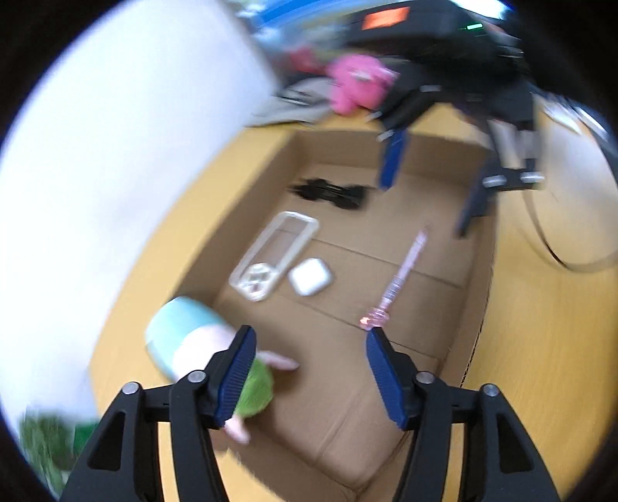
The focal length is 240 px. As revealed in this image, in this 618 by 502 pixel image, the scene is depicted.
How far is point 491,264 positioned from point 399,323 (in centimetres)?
12.2

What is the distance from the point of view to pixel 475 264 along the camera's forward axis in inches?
9.16

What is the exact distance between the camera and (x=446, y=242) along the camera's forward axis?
265 mm

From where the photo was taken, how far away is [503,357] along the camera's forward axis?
0.18 meters

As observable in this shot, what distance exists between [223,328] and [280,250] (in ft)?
0.51

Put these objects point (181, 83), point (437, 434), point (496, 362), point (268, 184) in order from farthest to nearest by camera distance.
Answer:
point (181, 83) > point (268, 184) > point (496, 362) > point (437, 434)

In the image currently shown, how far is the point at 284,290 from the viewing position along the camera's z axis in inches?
12.85

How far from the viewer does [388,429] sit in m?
0.19

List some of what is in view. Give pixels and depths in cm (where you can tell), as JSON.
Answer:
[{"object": "yellow table", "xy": [540, 347]}, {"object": "pink pen", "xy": [400, 277], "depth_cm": 27.0}, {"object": "white earbud case", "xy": [309, 276], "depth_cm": 30.2}, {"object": "cardboard box", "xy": [425, 161], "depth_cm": 30.6}, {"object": "plush toy", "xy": [201, 347], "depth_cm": 21.0}, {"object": "cream phone case", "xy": [276, 255], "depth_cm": 35.7}]

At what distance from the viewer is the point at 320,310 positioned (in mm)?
291

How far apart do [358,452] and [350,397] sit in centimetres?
6.5

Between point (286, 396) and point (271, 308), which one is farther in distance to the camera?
point (271, 308)

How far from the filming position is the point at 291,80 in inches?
27.61

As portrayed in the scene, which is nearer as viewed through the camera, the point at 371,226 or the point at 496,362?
the point at 496,362

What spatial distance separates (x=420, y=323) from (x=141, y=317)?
1.951 ft

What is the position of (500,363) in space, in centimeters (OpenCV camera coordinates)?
(20.3, 10.3, 17.7)

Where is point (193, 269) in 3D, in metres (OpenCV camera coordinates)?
(-0.171, 0.004, 0.319)

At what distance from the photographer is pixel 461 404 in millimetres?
60
